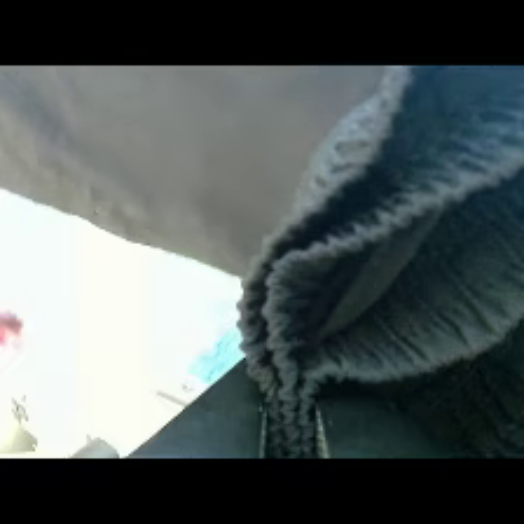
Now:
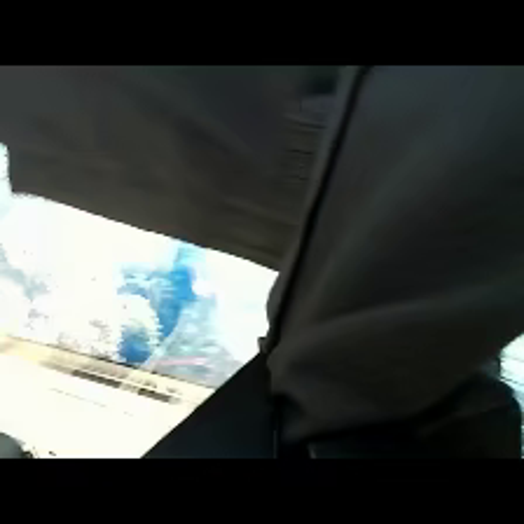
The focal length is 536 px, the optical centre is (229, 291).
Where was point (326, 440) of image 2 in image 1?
on the gripper
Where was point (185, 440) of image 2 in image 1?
on the gripper
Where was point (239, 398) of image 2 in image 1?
on the gripper
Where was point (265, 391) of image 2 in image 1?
on the gripper
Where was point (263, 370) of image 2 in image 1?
on the gripper
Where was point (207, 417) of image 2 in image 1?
on the gripper
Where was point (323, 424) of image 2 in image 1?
on the gripper
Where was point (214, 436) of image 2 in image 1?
on the gripper
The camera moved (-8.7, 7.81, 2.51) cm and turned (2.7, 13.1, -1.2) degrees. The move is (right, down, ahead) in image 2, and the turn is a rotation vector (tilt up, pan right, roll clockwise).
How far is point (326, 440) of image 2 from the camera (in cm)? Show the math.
Same point in image 1: it moves with the camera, so can't triangulate
Depth by eye ≈ 10.8 cm
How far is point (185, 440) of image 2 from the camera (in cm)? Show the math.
Same point in image 1: it moves with the camera, so can't triangulate
Depth by eye ≈ 10.4 cm
